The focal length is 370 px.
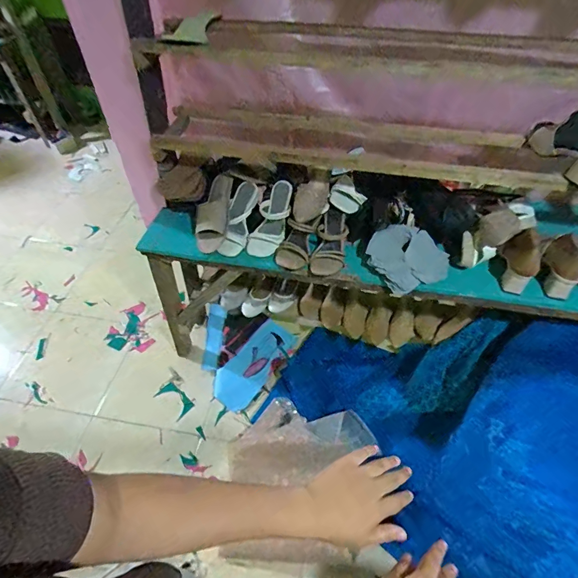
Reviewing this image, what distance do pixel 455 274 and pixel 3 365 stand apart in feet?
5.264

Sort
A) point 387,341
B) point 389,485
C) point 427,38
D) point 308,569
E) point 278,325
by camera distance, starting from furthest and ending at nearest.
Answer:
1. point 278,325
2. point 387,341
3. point 308,569
4. point 427,38
5. point 389,485

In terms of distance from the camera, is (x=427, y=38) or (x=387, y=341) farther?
(x=387, y=341)

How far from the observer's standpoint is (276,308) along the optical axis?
1.313m

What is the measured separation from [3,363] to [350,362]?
1.321m

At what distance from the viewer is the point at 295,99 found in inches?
42.17

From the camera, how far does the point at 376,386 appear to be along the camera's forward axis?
1290 millimetres

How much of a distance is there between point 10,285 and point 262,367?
49.33 inches

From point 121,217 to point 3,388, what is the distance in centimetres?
96.8

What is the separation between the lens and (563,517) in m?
0.622

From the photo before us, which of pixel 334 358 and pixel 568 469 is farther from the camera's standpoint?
pixel 334 358

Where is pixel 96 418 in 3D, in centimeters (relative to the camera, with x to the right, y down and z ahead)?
(-68.0, 45.7, 131.4)

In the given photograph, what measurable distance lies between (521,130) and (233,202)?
31.94 inches

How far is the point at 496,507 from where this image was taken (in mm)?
715

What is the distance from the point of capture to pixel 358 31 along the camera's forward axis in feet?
2.745

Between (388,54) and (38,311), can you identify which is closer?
(388,54)

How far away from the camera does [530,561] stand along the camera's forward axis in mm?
600

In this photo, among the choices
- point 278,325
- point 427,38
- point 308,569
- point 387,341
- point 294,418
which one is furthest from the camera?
point 278,325

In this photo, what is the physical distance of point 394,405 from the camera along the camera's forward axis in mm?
1232

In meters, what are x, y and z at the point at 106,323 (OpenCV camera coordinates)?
(-0.762, 0.143, 1.550)

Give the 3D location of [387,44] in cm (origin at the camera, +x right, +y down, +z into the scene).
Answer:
(23.4, -58.0, 88.4)

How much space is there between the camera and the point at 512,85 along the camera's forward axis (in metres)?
0.943

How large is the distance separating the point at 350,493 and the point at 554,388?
2.419 ft
